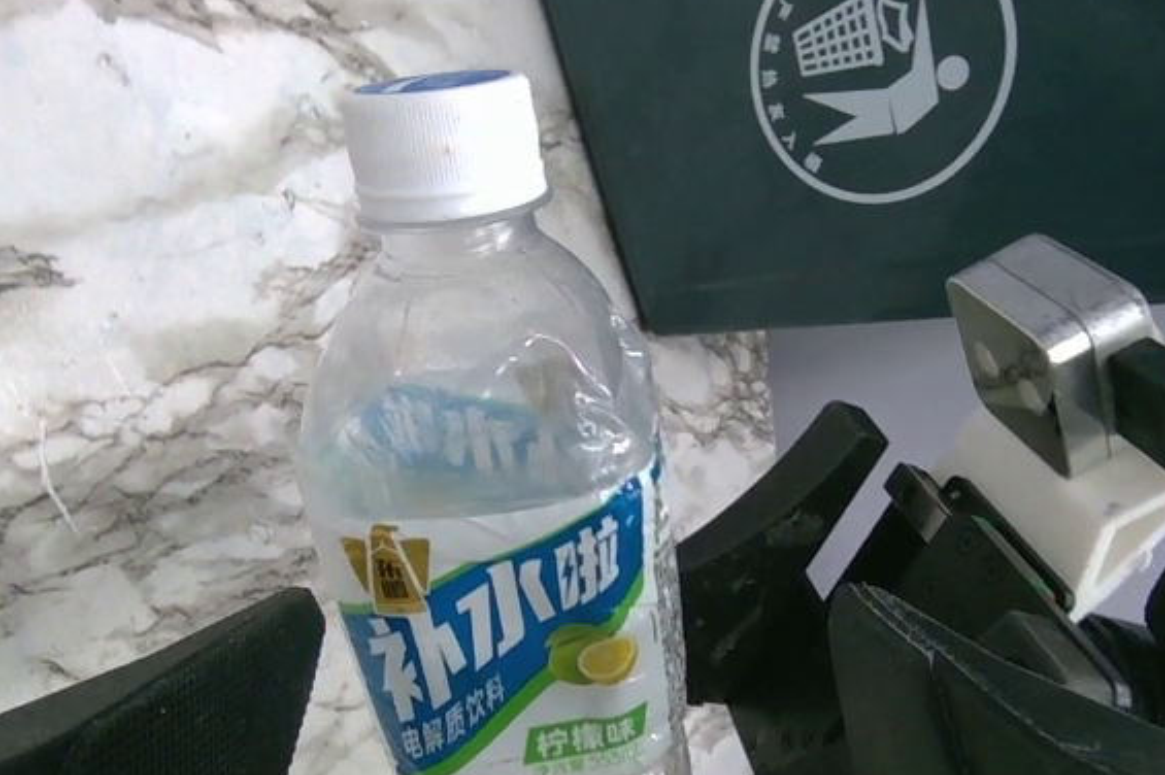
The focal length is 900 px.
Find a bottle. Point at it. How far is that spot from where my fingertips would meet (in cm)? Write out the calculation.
Where the fingertips would meet: pixel (572, 604), depth ≈ 14.9 cm
Bottle: pixel (477, 431), depth ≈ 14.4 cm
Ahead = object depth - fingertip depth = 14.4 - 14.9 = -0.5 cm
Right of the fingertips ≈ -1.5 cm
Down from the fingertips ≈ -2.8 cm
Straight-line distance = √(ahead² + right² + down²) = √((-0.5)² + (-1.5)² + (-2.8)²) = 3.2 cm
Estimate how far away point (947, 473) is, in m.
0.235
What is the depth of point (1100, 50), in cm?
37.8
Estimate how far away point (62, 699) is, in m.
0.092
